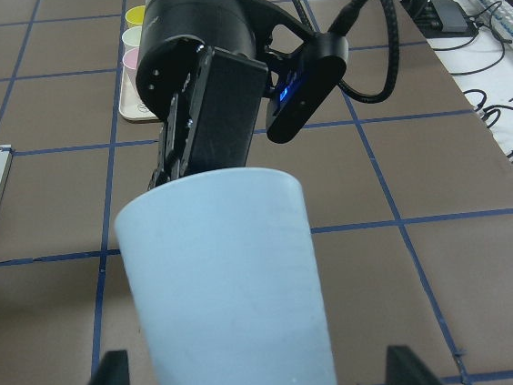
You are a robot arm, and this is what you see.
### How far the fingers are from the cup located at (216,244) in centimetres? Round it. Return JSON.
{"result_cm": 5}

